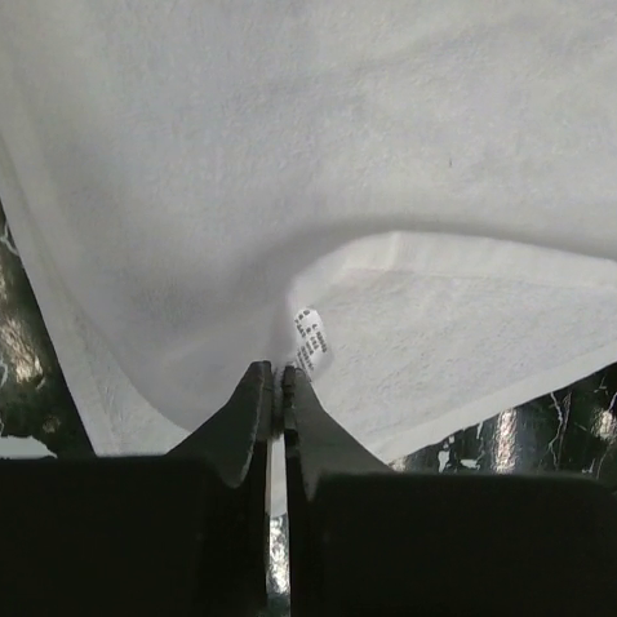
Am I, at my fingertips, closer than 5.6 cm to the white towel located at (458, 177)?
No.
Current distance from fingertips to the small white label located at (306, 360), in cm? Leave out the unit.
2.0
